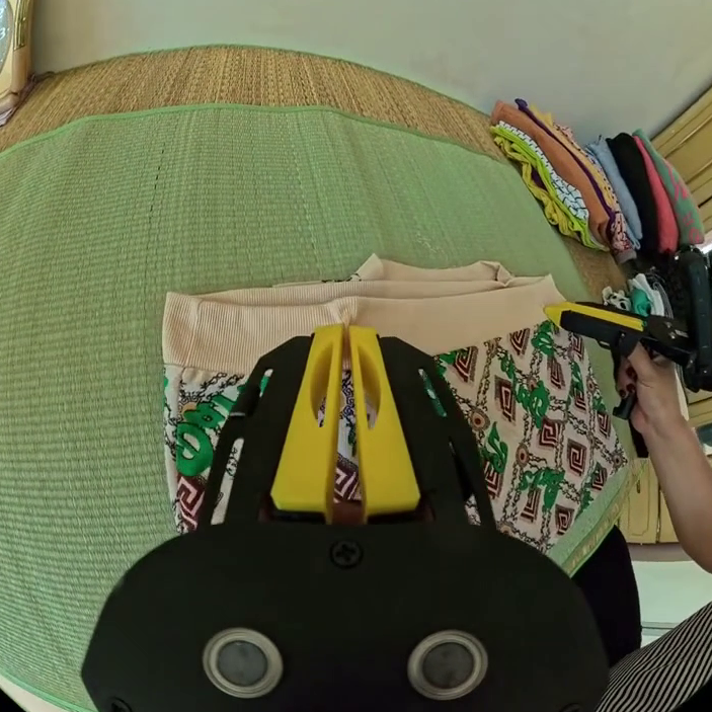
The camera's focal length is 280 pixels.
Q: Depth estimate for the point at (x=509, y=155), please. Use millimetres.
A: 509 mm
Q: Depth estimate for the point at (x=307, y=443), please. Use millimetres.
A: 76 mm
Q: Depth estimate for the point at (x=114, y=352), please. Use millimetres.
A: 179 mm
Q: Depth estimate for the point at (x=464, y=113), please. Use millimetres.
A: 513 mm
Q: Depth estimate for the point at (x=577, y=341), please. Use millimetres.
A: 382 mm
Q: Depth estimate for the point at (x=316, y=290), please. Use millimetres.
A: 243 mm
